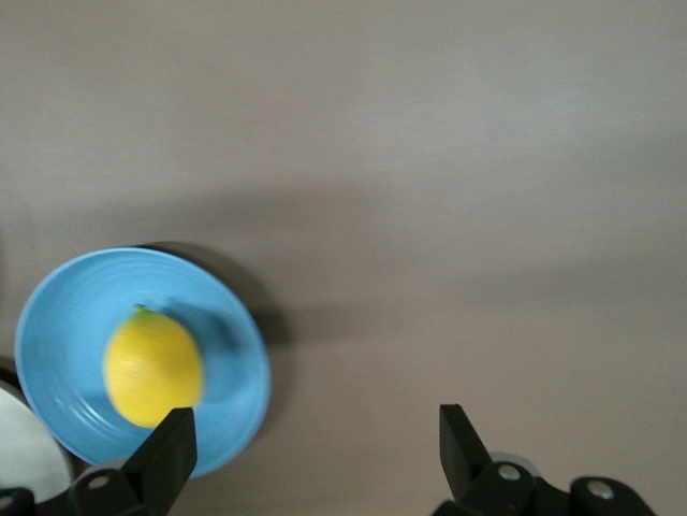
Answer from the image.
The nearer to the camera, of the yellow-orange lemon located at column 154, row 369 and the spot at pixel column 235, row 337, is the yellow-orange lemon located at column 154, row 369.
